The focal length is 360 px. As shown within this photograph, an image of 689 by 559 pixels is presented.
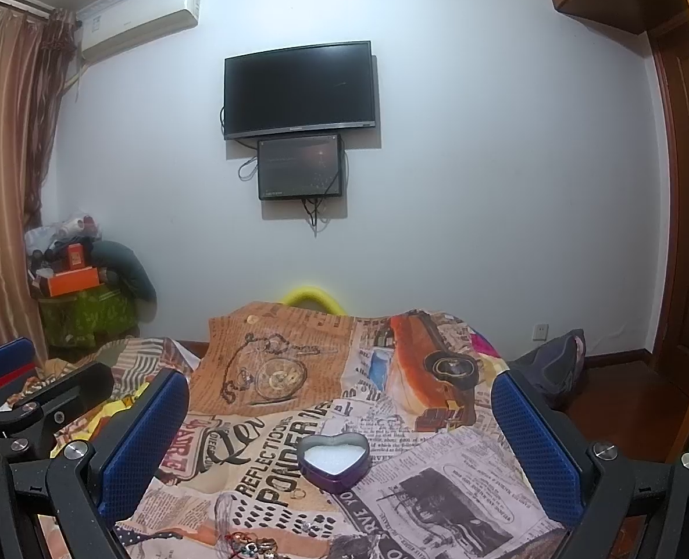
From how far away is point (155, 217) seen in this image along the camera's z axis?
68.56 inches

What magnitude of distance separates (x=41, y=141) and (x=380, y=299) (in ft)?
7.401

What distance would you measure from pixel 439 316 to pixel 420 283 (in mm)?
670

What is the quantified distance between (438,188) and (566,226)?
0.713m

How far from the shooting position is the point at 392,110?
5.037ft

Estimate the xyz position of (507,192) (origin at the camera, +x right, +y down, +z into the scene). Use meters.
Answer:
(0.782, -0.415, 1.566)

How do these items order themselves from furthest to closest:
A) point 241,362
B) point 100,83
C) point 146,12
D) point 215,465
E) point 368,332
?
point 100,83, point 146,12, point 368,332, point 241,362, point 215,465

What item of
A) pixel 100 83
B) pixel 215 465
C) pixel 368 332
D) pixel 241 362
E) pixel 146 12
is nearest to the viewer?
pixel 215 465

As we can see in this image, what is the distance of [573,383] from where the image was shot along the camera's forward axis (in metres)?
1.370

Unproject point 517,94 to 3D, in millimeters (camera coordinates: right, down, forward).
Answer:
(858, -903, 1451)

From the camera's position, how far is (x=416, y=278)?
1.700 metres

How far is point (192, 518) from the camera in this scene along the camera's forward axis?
12.52 inches

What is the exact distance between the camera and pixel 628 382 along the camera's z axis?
1.494 m

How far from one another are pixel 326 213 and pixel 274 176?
0.301 meters

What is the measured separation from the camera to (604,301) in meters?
1.633

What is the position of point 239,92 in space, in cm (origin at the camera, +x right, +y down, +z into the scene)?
(-49.9, -89.4, 149.9)

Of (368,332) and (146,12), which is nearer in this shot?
(368,332)

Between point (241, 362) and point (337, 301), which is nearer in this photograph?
point (241, 362)

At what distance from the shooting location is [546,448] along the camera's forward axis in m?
0.081

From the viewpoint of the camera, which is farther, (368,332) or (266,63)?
(266,63)

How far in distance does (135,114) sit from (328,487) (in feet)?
6.796

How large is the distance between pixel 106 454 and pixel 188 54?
6.886 ft

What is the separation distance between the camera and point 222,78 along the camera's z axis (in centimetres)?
156.3
